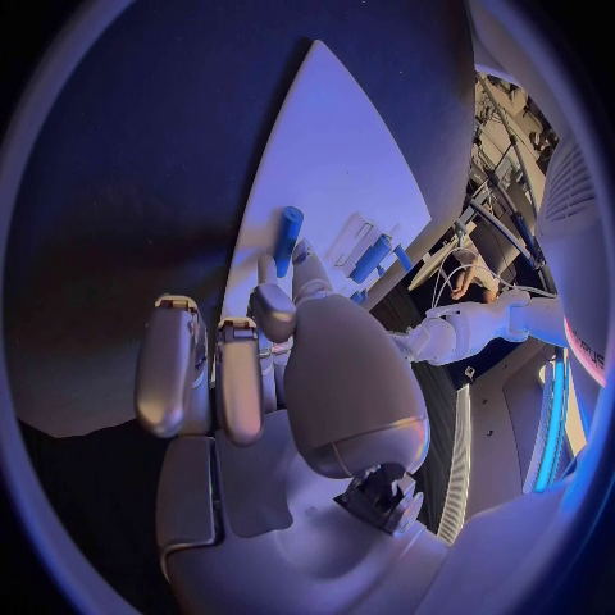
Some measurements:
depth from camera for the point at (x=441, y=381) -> 1923 mm
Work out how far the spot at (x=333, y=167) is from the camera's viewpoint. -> 104 mm
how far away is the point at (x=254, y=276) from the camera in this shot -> 147 mm
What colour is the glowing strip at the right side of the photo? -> The glowing strip is bright cyan blue.
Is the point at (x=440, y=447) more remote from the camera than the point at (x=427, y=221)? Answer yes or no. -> yes
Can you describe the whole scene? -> A wrist camera with a round, fisheye-like view looks past a metallic robot hand towards a pale tabletop holding several small objects, some of them blue. Another part of the robot, with a pale arm, is on the right, with cables and equipment in the background. Much of the scene is tinted blue and purple, with dark areas on the left.
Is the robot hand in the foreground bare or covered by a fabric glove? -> Bare, with its hard shell showing
